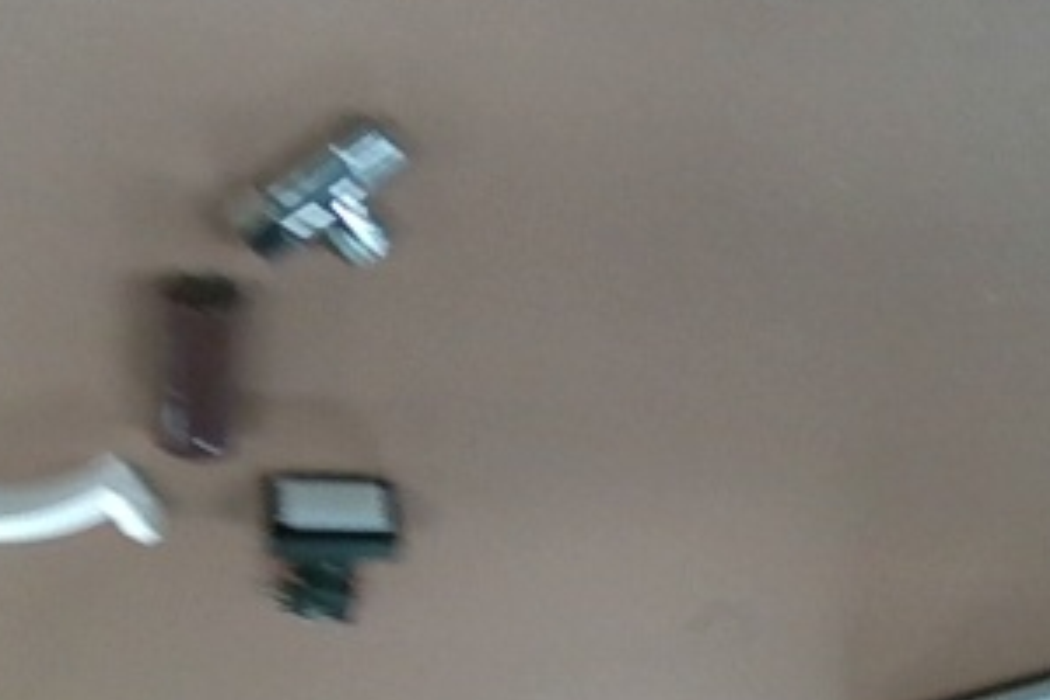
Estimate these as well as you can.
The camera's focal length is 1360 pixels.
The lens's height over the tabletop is 44 centimetres.
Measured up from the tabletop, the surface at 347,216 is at 2 centimetres.
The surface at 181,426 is 2 centimetres above the tabletop.
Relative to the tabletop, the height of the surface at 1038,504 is 0 centimetres.
